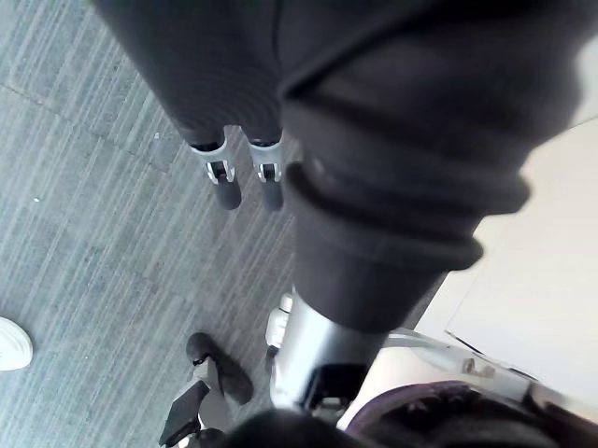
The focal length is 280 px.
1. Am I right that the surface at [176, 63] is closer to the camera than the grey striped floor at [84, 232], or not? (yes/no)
yes
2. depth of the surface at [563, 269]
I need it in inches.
roughly 14.7 inches
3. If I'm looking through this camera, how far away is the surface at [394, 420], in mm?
roughly 105 millimeters
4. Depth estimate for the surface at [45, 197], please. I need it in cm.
roughly 53.8 centimeters
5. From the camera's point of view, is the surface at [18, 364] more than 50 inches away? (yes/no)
no
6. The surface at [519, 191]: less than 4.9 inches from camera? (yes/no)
yes
